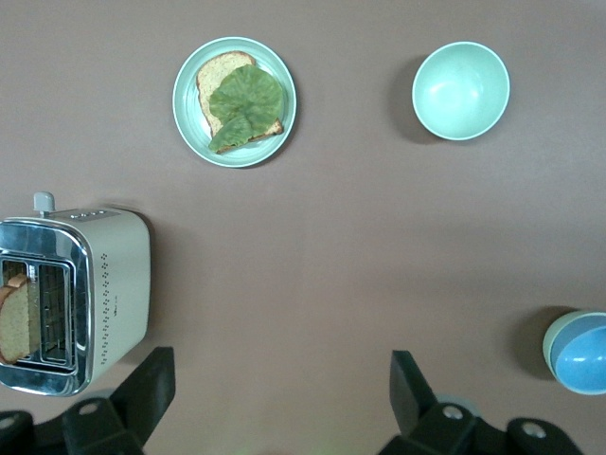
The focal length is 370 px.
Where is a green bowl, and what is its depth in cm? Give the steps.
Pixel: (461, 82)
Edges: (460, 42), (460, 139)
Size in pixels = 139 − 42 = 97 px
True size ≈ 13.5 cm
Depth = focal length × true size ÷ size in pixels = 370 × 13.5 ÷ 97 = 51.5 cm
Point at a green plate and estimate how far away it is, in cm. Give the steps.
Pixel: (192, 125)
Edges: (234, 37), (234, 167)
Size in pixels = 167 − 37 = 130 px
True size ≈ 19.9 cm
Depth = focal length × true size ÷ size in pixels = 370 × 19.9 ÷ 130 = 56.6 cm
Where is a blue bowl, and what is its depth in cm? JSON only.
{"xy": [575, 338], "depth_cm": 54.4}
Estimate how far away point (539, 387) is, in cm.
63.7
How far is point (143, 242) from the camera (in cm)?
61.1
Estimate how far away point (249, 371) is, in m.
0.676
